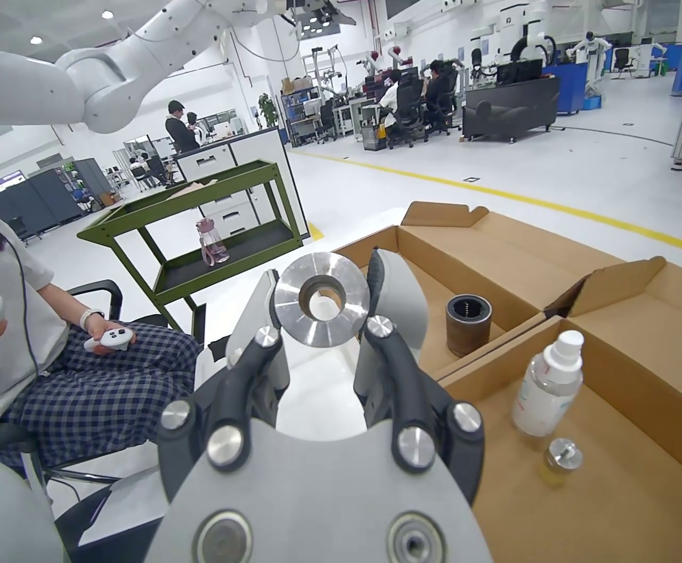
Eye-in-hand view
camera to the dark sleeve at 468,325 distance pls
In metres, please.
0.29 metres
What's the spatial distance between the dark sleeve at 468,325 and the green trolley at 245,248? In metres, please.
1.17 metres
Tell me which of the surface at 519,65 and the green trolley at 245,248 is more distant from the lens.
the surface at 519,65
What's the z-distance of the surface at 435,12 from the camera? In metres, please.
4.63 metres
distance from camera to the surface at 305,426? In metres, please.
0.33 metres
